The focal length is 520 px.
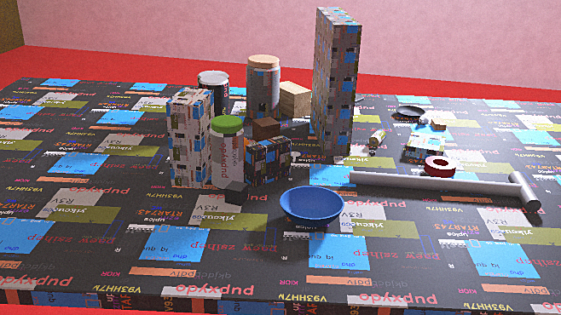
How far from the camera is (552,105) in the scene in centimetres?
142.9

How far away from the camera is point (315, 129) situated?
119.3cm

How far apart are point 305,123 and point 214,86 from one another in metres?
0.252

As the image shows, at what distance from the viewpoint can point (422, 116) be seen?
4.130 feet

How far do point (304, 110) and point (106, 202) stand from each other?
1.854 ft

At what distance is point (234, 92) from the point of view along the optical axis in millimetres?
1446

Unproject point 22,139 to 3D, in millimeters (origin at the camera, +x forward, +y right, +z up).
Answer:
(1124, -552, 40)

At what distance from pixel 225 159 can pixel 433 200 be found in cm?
38.5

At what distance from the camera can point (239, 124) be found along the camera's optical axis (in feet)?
2.958

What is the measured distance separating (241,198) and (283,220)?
85 mm

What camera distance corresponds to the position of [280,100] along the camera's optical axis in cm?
130.6

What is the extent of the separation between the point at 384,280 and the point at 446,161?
15.94 inches

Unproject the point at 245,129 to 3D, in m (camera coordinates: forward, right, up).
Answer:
(1.207, -0.080, 0.065)

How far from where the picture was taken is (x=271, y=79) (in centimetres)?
120.9

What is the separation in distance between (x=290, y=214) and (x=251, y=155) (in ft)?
0.551

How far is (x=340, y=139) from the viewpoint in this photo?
1.076 meters

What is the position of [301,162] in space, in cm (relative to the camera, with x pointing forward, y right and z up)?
(106.2, 4.3, -1.0)

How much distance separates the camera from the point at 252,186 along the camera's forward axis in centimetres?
96.3
